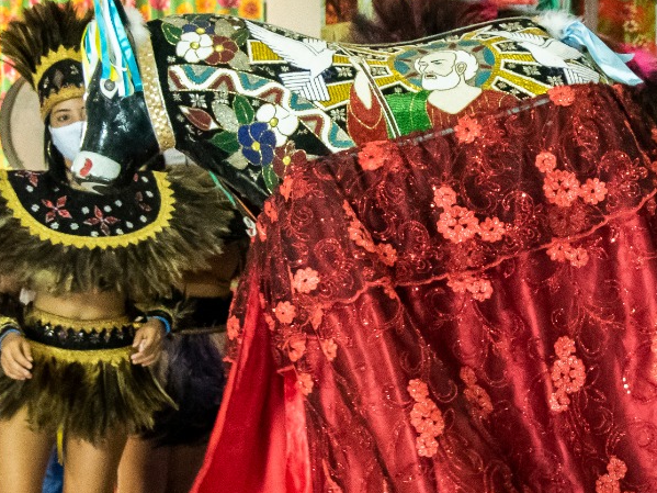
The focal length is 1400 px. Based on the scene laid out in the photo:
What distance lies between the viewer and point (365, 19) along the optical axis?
123 inches

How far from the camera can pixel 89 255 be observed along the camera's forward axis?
3475 millimetres

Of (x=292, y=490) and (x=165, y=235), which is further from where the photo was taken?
(x=165, y=235)

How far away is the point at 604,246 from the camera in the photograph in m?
2.61

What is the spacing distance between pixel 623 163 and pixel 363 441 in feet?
2.31

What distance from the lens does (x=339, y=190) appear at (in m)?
2.51

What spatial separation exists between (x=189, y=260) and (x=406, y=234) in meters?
1.11

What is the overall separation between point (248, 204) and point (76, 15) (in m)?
1.37

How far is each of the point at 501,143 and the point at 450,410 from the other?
1.64 feet

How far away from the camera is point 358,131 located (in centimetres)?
254

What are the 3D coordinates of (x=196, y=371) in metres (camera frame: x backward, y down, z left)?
(-4.10, 0.36, 0.38)

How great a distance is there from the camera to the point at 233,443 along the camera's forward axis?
272 cm

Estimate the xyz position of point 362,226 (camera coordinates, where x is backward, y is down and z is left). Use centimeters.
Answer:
(-251, -4, -6)

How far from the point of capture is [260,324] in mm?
2683

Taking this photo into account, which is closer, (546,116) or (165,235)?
(546,116)

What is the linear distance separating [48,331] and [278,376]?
1.02 m

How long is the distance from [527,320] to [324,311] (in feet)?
1.29

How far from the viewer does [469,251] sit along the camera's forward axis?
2578 millimetres

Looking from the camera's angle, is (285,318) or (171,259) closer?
(285,318)

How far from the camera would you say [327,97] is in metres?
2.53

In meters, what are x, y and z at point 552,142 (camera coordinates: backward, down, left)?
(-2.60, -0.19, -0.42)
